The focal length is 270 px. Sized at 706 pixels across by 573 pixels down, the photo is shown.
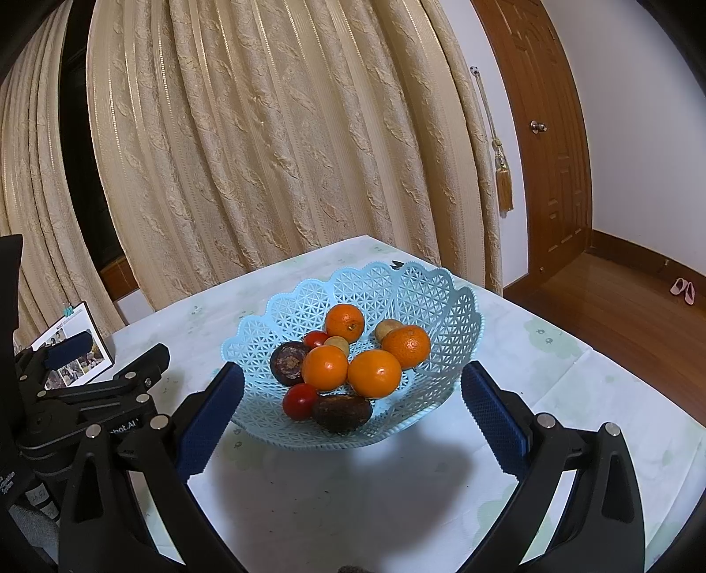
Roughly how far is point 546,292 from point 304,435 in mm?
1684

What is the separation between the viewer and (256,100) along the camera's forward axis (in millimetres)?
532

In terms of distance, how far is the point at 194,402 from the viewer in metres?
0.075

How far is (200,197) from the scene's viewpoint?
0.649 metres

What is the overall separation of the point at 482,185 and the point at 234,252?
819 mm

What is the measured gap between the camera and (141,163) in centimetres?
51.9

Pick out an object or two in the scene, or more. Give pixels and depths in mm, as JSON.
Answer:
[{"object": "light blue lattice basket", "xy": [396, 286], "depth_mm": 272}, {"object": "wooden door", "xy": [551, 132], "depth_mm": 1043}]

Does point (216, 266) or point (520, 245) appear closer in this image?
point (216, 266)

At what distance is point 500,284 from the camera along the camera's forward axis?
3.097 feet

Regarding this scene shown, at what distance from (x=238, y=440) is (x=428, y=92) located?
92.5cm

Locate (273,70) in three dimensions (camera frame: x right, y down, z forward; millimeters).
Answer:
(-216, -612, 551)

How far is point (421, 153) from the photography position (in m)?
0.787

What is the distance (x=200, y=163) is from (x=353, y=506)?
0.811 metres

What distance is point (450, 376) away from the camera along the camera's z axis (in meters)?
0.157

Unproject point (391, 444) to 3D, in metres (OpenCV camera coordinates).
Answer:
(0.027, 0.102, 0.156)

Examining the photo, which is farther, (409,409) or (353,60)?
(353,60)

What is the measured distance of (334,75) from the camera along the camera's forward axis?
57.6 cm
